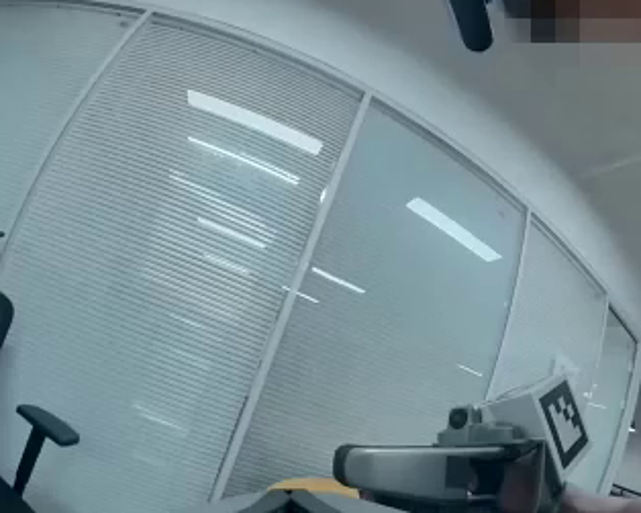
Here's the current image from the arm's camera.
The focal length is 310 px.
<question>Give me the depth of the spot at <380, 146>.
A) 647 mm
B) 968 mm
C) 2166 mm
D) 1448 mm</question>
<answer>D</answer>
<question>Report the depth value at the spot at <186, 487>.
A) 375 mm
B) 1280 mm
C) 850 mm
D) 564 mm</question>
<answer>C</answer>
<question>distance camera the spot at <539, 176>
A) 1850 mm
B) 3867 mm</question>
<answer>A</answer>
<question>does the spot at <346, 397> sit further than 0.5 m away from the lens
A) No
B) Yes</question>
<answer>B</answer>
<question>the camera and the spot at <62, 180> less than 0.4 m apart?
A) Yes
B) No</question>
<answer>B</answer>
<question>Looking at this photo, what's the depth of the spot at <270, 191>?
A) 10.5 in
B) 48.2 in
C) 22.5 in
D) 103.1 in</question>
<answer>B</answer>
